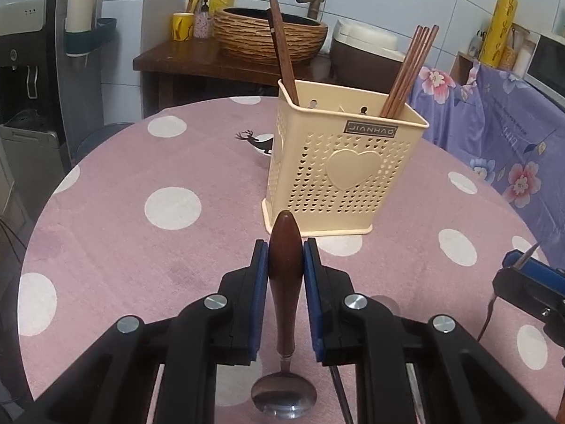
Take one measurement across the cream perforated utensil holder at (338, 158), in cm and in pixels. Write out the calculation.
True size: about 16.7 cm
Opposite edges: (335, 234), (355, 89)
Size in the image = sqrt((355 - 335)^2 + (234 - 89)^2) = 146 px
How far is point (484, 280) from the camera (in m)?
0.302
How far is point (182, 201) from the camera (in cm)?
32.8
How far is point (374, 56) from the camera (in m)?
0.714
